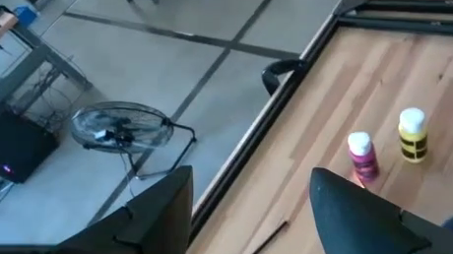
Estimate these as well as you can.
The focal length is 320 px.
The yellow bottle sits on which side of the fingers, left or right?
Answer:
right
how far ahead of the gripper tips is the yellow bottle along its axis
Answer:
28.9 cm
